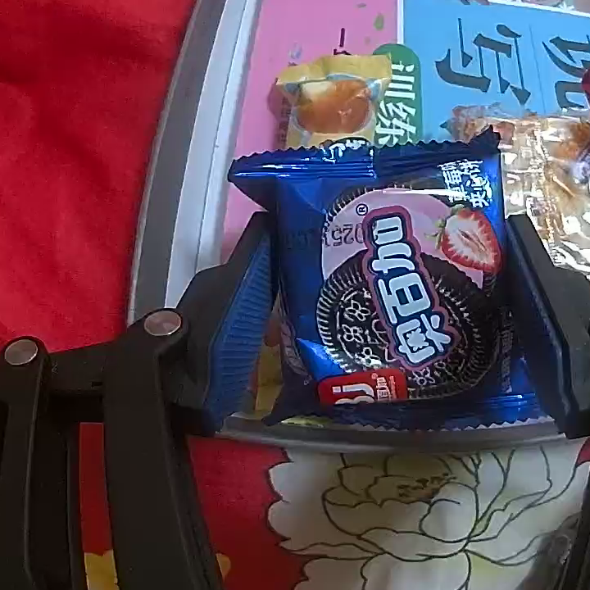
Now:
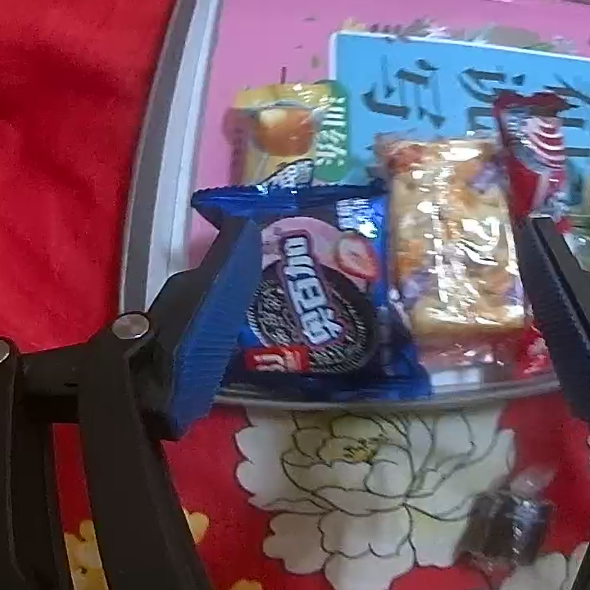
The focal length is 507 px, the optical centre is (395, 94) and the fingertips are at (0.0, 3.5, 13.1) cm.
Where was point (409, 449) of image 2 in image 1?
[476, 488]
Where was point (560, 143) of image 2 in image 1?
out of view
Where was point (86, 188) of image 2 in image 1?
[101, 170]
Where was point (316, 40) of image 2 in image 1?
out of view
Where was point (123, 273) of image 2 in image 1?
[135, 271]
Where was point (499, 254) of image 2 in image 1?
out of view
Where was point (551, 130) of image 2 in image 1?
out of view
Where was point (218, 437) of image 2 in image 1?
[247, 475]
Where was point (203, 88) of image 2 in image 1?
[246, 51]
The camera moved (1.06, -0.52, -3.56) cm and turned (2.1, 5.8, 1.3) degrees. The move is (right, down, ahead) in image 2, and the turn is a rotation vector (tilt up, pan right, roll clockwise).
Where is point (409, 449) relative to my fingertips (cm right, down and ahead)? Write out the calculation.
In image 1: (476, 488)
Lens distortion: too large to triangulate
Depth by eye ≈ 15.4 cm
Right of the camera ≈ 0.5 cm
Down from the camera ≈ 13.1 cm
Offset = (right, down, depth) − fingertips = (0.5, 13.1, 15.4) − (0.0, 3.5, 13.1) = (0.5, 9.6, 2.3) cm
Would closing now pinch that exact spot? no
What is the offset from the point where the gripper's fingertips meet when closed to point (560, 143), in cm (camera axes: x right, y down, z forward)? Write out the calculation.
In image 1: out of view, so can't triangulate
Depth by eye ≈ 19.3 cm
Right of the camera ≈ 6.5 cm
Down from the camera ≈ 1.9 cm
Offset = (right, down, depth) − fingertips = (6.5, 1.9, 19.3) − (0.0, 3.5, 13.1) = (6.5, -1.6, 6.2) cm
Would closing now pinch that exact spot? no
